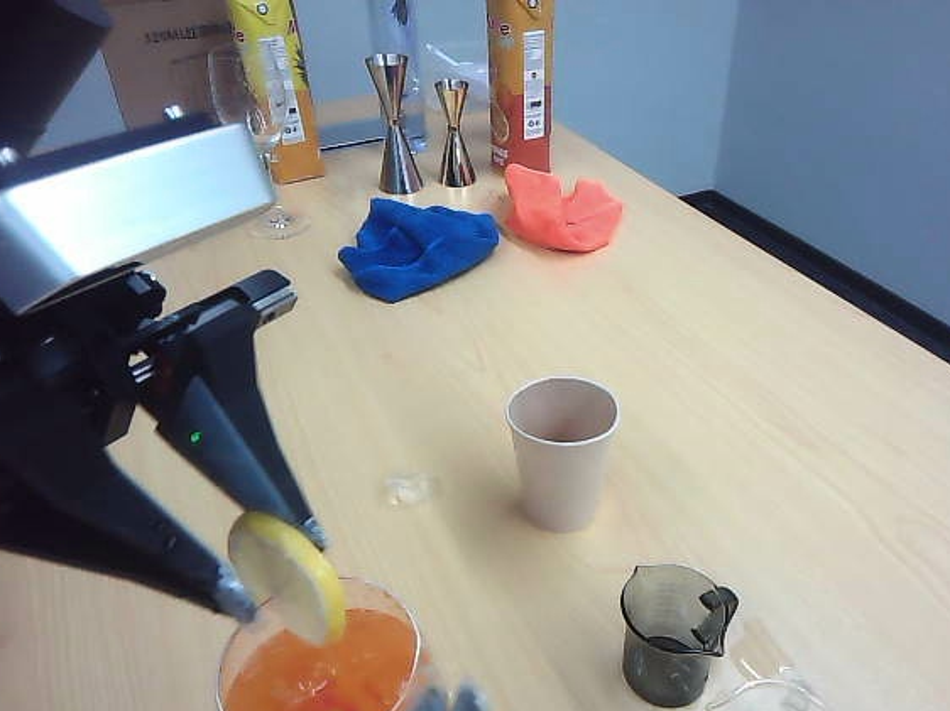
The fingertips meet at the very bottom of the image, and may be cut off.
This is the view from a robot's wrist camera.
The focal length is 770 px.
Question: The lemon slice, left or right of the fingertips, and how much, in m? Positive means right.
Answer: -0.07

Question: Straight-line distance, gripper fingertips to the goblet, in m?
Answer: 0.19

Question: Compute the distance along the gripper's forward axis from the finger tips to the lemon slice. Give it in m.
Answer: 0.12

